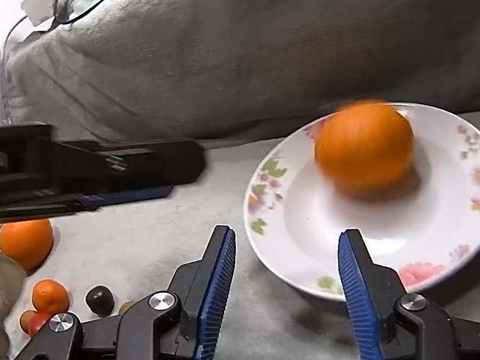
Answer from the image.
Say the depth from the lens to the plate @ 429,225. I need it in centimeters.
20.5 cm, roughly.
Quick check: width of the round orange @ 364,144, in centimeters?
My estimate is 6.4 cm.
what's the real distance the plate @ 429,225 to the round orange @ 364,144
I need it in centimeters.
Around 6.9 cm, point to point.
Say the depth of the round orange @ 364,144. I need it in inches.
The round orange @ 364,144 sits about 8.2 in away.
